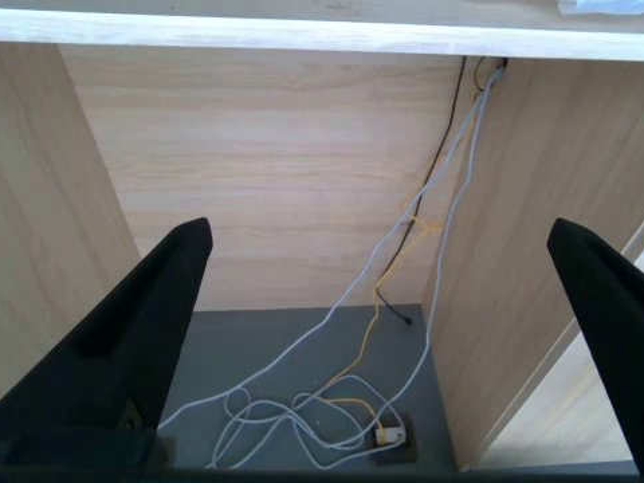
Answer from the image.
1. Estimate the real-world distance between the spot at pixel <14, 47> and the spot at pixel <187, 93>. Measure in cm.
approx. 24.9 cm
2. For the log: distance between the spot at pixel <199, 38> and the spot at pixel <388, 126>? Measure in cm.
approx. 66.3 cm
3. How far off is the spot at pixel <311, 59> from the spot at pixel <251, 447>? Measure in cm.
approx. 84.3 cm
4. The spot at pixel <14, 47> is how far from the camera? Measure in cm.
approx. 68.1 cm
